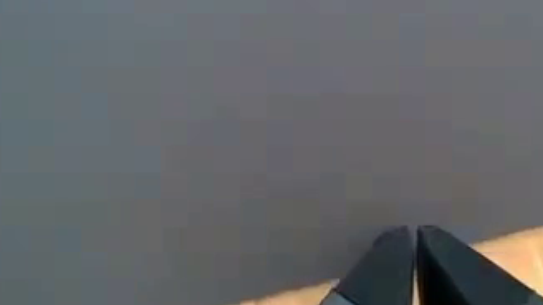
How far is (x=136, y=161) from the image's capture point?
11.3 centimetres

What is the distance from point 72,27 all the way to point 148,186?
3.9 centimetres

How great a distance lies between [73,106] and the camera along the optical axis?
116 millimetres

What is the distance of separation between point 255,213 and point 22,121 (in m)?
0.050

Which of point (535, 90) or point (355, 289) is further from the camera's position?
point (535, 90)

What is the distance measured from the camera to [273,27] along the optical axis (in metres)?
0.122

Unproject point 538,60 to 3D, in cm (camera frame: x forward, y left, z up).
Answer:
(12.0, -6.4, 2.2)

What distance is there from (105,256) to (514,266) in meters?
0.083

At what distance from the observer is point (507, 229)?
0.361ft

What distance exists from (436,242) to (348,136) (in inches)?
1.31

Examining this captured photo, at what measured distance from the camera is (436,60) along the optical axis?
12.0 centimetres

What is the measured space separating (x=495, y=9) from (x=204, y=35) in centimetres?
6.9

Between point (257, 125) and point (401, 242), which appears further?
point (257, 125)

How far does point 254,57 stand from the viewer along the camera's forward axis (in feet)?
0.393

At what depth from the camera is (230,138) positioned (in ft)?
0.377

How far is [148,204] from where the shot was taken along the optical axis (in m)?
0.111

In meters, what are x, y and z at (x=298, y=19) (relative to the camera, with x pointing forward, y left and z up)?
(0.122, -0.007, 0.030)

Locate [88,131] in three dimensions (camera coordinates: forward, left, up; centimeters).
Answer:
(11.5, 3.6, 0.4)

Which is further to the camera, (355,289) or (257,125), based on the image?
(257,125)

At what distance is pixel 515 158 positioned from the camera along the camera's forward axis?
0.374 feet

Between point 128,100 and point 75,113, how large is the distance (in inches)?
0.42
